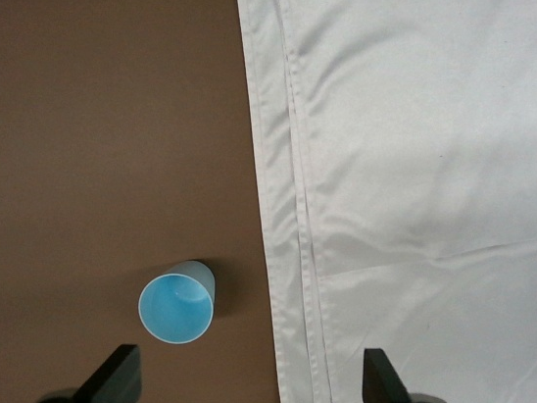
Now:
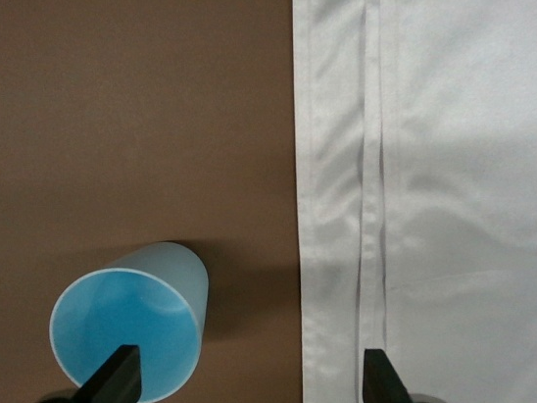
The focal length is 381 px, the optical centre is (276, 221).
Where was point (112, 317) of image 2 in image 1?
[163, 303]
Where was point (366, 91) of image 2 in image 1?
[295, 172]
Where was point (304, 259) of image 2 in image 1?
[268, 265]
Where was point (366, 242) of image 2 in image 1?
[302, 254]
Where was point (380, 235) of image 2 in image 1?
[310, 250]
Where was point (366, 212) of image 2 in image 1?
[301, 237]
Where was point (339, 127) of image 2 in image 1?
[282, 192]
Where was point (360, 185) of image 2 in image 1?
[296, 223]
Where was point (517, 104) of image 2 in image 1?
[379, 174]
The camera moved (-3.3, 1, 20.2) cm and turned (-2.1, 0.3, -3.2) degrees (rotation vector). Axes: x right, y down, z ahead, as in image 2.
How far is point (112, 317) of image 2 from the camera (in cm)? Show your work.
Match in image 1: (163, 303)
Lens distortion: small
Without the rotation = (163, 303) rotated by (2.1, -0.3, 3.2) degrees = (158, 282)
Shift in x = 158 - 112 = 46 px
Pixels from centre = 158 - 276 = -118 px
Depth = (focal length · move right - pixels from centre · move ahead) / shift = (381 · (-3.3) - (-118) · 20.2) / 46 = (-1257.3 - (-2383.6)) / 46 = 1126.3 / 46 = 24.5 cm
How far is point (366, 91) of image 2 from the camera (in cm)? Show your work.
Match in image 1: (295, 172)
Lens distortion: small
Without the rotation = (295, 172) rotated by (2.1, -0.3, 3.2) degrees = (296, 159)
Shift in x = 296 - 366 = -70 px
Pixels from centre = 296 - 276 = 20 px
Depth = (focal length · move right - pixels from centre · move ahead) / shift = (381 · (-3.3) - 20 · 20.2) / (-70) = (-1257.3 - 404) / (-70) = -1661.3 / (-70) = 23.7 cm
